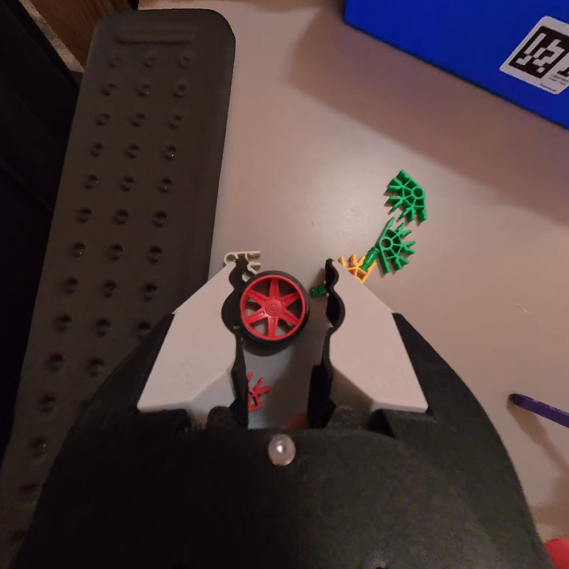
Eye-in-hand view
Depth reading at the surface at (151, 127)?
A: 15.2 centimeters
B: 29.7 centimeters
Answer: A
How far does the surface at (332, 71) lie from the point of view of this shot?
A: 32.9 centimeters
B: 60.7 centimeters
C: 17.8 centimeters
D: 9.7 centimeters
Answer: C
Work out how far the surface at (414, 117) is from the camera's viewpoint.
A: 17.3 centimeters
B: 29.1 centimeters
Answer: A
please estimate depth for the surface at (243, 119)
A: 34.1 centimeters
B: 17.4 centimeters
Answer: B
